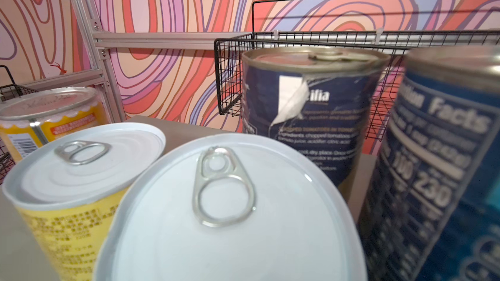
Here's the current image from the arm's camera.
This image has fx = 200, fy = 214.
> How far sideways must you move the gripper to be aligned with the yellow can at pixel [65, 187]?
a. left by 0.079 m b. right by 0.079 m
a
> The Progresso can at pixel [445, 219] - right of the hand or not?
a. Yes b. No
a
> The lid at pixel [89, 164]: how do the jaws need to move on all three axes to get there?
a. left by 0.080 m, then up by 0.022 m, then forward by 0.029 m b. right by 0.080 m, then up by 0.022 m, then forward by 0.029 m c. left by 0.080 m, then down by 0.022 m, then forward by 0.029 m d. right by 0.080 m, then down by 0.022 m, then forward by 0.029 m
a
